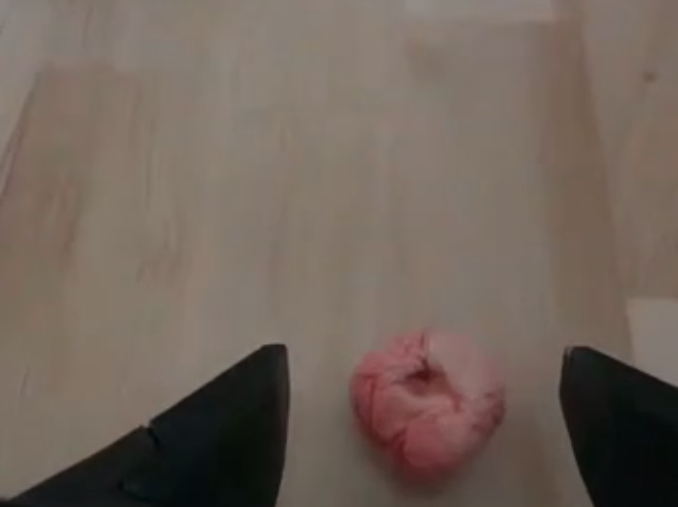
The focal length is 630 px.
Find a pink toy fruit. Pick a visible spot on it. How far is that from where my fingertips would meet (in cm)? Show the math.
Where the fingertips would meet: at (426, 380), depth ≈ 11.0 cm
Pink toy fruit: at (427, 399), depth ≈ 10.5 cm
Ahead = object depth - fingertip depth = 10.5 - 11.0 = -0.5 cm
Right of the fingertips ≈ 0.0 cm
Down from the fingertips ≈ 0.3 cm
Total distance = √(ahead² + right² + down²) = √((-0.5)² + 0.0² + 0.3²) = 0.6 cm
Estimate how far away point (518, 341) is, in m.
0.130
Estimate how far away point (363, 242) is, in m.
0.139
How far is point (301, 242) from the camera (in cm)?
13.9
